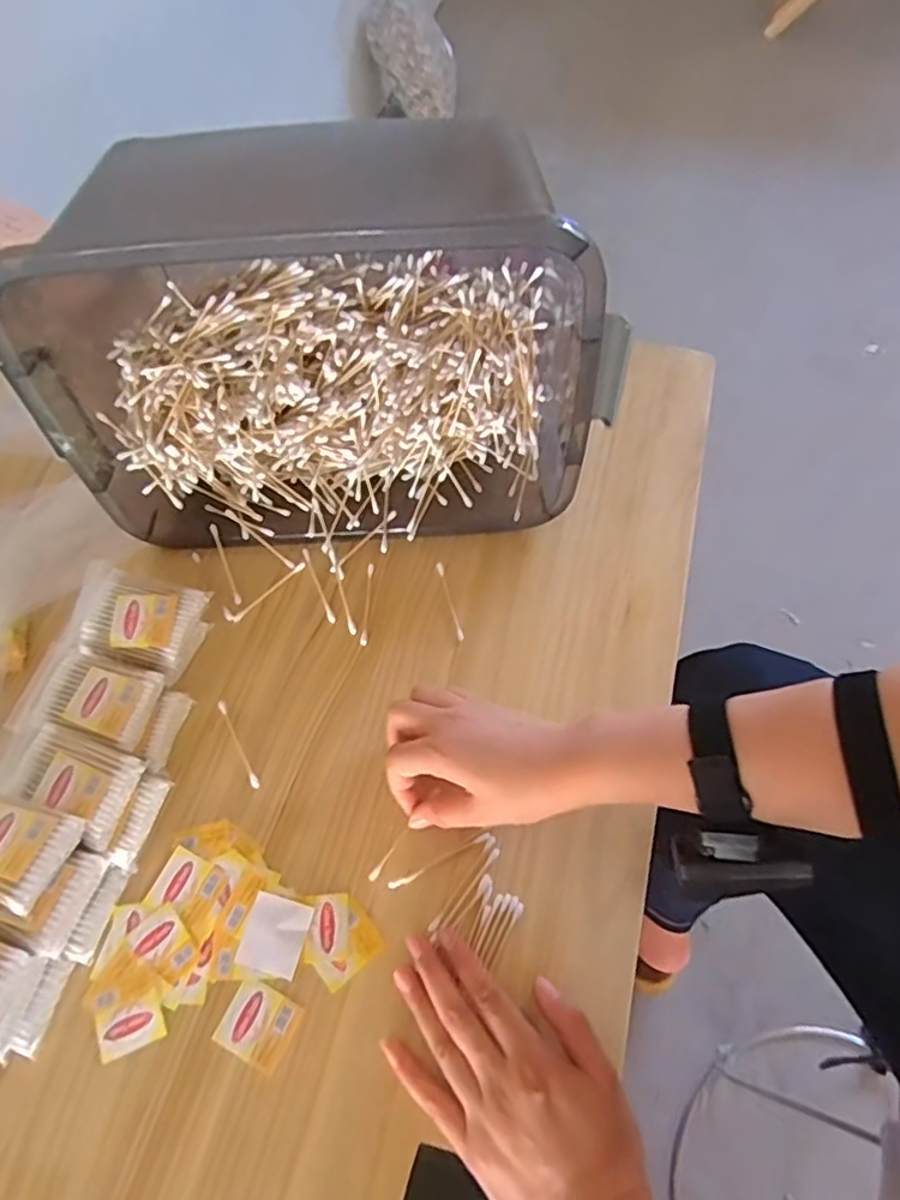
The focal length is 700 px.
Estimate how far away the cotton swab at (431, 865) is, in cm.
46.2
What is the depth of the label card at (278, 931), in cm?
44.5
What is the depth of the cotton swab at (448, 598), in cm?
55.4
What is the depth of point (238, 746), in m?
0.502
